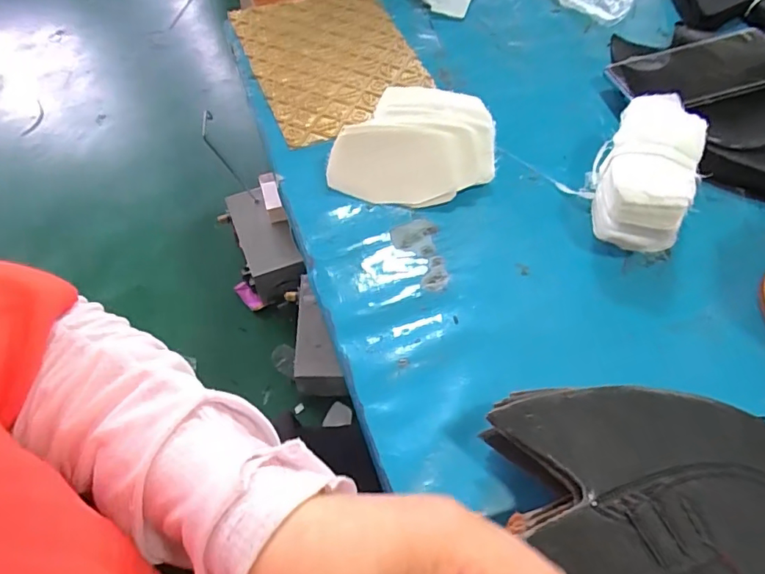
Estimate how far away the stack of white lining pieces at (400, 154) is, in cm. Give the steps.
Endpoints: (331, 148), (494, 148)
Physical size ≈ 13.1 cm
Apparent size = 494 - 331 = 163 px
Focal length ≈ 530 px
Distance from the camera = focal length · physical size / apparent size = 530 · 13.1 / 163 = 42.6 cm
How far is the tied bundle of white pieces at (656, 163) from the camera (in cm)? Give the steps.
Endpoints: (659, 95), (632, 251)
Physical size ≈ 11.8 cm
Apparent size = √((659 - 632)² + (251 - 95)²) = 158 px
Distance from the camera = focal length · physical size / apparent size = 530 · 11.8 / 158 = 39.6 cm
